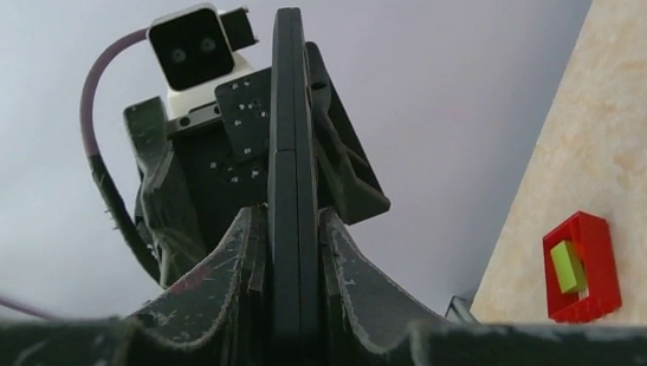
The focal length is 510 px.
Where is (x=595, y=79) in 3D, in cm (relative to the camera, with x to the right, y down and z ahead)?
(34.0, -13.0, 63.8)

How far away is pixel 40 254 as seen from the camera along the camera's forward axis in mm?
808

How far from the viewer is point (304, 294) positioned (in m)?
0.101

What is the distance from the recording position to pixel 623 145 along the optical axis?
54.8 cm

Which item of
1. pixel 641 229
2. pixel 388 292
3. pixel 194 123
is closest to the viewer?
pixel 388 292

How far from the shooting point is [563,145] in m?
0.664

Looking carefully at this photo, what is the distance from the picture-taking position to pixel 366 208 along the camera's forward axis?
0.732ft

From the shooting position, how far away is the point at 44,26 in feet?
2.429

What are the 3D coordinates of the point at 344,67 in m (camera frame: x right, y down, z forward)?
(0.032, -0.176, 0.770)

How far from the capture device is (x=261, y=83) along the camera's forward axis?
0.276 metres

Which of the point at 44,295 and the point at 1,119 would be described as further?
the point at 44,295

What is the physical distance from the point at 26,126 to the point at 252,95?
2.135 ft

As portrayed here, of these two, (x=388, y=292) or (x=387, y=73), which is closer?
(x=388, y=292)

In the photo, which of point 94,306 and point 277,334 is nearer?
point 277,334

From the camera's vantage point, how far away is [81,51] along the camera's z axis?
749 mm

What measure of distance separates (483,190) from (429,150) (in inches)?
4.23

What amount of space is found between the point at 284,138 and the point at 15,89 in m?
0.786

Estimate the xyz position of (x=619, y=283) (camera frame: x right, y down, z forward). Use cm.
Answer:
(27.9, 9.5, 49.6)

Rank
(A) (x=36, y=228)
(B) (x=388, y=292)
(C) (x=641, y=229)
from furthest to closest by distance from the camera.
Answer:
1. (A) (x=36, y=228)
2. (C) (x=641, y=229)
3. (B) (x=388, y=292)

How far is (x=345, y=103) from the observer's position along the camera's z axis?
0.783 meters

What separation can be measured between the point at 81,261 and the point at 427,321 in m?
0.847

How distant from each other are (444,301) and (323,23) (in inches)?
19.05

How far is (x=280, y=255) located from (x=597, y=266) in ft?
1.581
